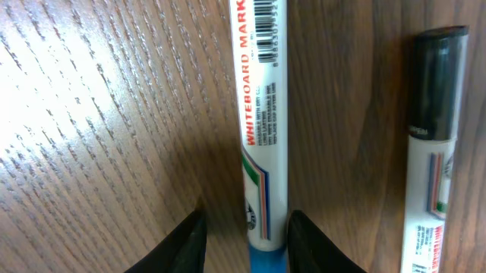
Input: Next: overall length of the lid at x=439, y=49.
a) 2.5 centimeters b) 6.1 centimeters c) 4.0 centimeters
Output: c) 4.0 centimeters
